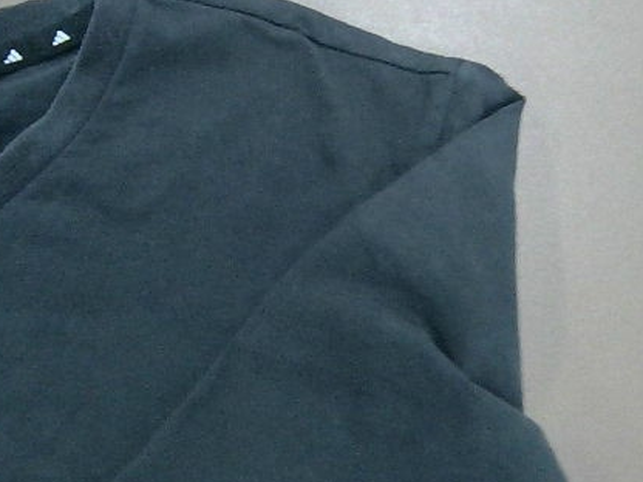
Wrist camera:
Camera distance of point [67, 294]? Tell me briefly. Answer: Estimated at 0.242 meters.
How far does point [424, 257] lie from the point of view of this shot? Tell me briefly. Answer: About 0.234 meters.
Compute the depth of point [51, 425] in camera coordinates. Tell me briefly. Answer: Close to 0.232 meters.
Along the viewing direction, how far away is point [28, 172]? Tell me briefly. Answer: 0.247 meters from the camera.
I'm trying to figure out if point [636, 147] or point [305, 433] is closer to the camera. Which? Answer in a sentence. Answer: I'd say point [305, 433].
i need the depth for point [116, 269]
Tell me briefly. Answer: Depth: 0.245 meters.
